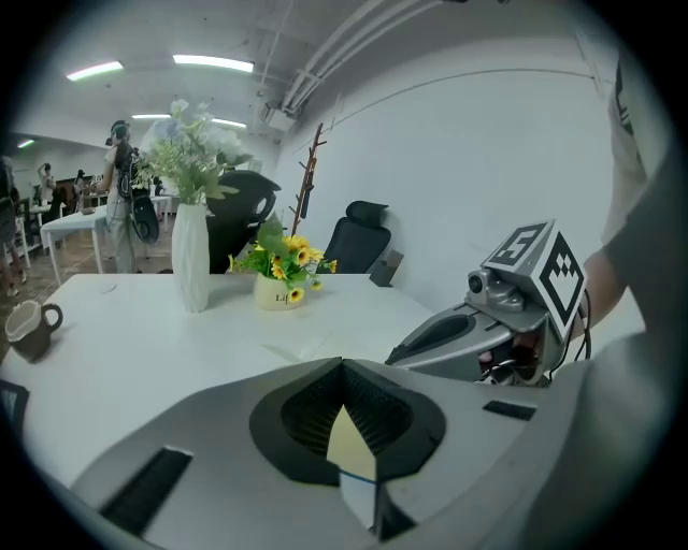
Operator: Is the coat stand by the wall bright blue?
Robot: No, it's reddish brown.
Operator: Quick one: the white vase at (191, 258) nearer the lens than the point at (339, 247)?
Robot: yes
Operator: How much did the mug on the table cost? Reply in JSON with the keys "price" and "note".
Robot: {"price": null, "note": "The photo doesn't show what the mug cost, so I can't tell."}
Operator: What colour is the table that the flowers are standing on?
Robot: The table is white.
